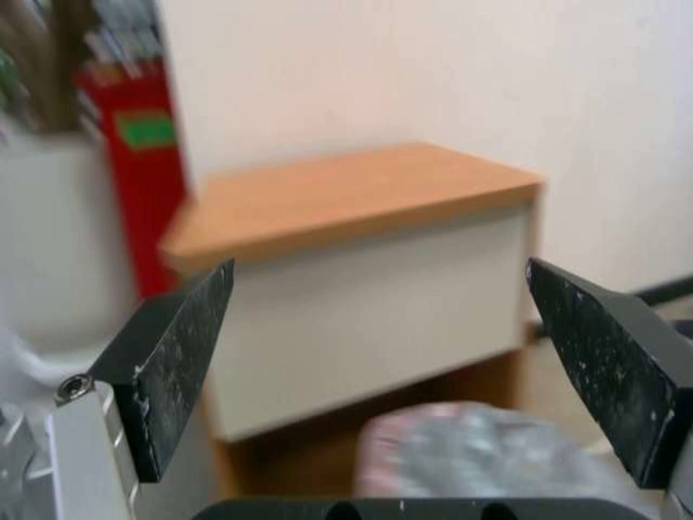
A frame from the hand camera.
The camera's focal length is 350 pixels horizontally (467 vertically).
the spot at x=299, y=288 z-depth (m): 0.340
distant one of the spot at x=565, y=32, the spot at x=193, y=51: spot at x=565, y=32
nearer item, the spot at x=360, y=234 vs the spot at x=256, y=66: spot at x=360, y=234
